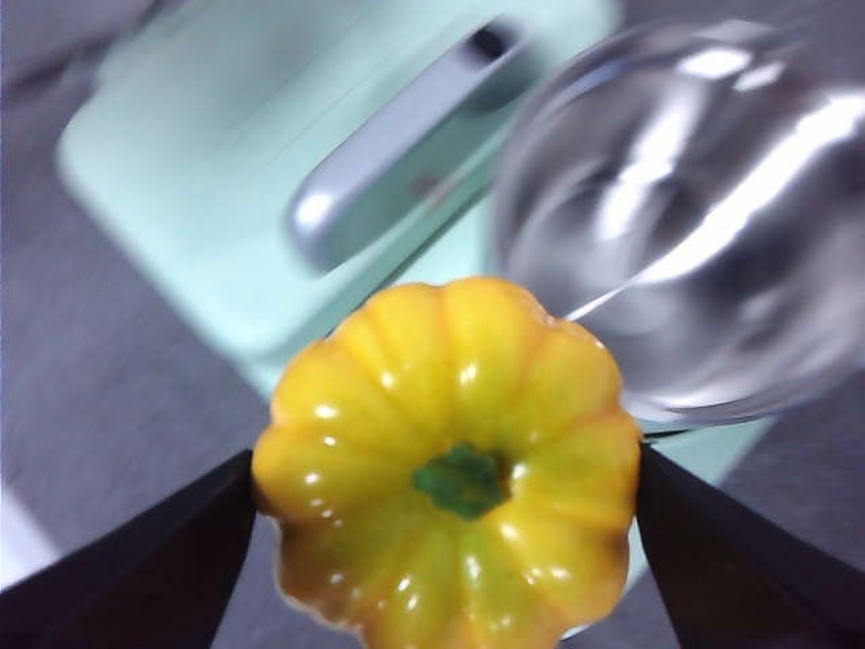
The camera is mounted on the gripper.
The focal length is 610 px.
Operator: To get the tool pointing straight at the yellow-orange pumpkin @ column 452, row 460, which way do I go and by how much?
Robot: 0 millimetres right, then 16 millimetres up.
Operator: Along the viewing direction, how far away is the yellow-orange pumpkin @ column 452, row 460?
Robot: 99 millimetres.
